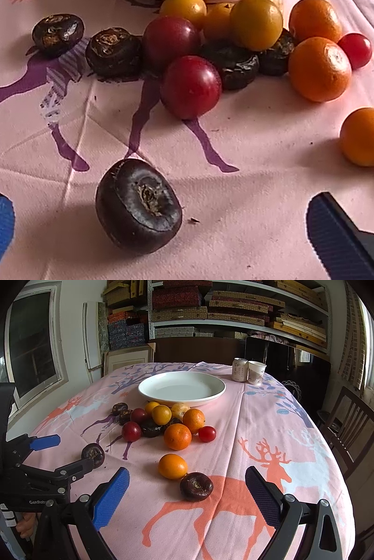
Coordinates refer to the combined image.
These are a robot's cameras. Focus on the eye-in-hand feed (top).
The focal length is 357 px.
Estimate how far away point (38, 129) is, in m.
0.22
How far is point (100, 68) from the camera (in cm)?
25.0
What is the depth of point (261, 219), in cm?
16.9
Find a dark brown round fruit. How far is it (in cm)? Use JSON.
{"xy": [138, 206], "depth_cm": 15.1}
